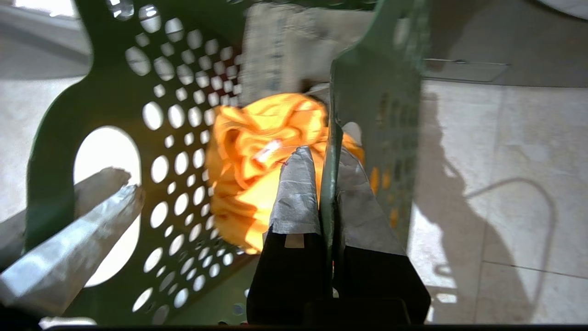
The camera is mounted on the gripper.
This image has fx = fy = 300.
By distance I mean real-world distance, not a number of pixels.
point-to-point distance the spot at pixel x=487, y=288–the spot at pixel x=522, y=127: 38 cm
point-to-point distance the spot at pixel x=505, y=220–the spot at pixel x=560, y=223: 10 cm
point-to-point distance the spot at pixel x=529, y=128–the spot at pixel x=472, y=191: 19 cm
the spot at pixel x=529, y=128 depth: 66 cm
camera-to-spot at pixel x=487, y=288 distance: 68 cm
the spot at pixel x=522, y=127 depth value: 66 cm
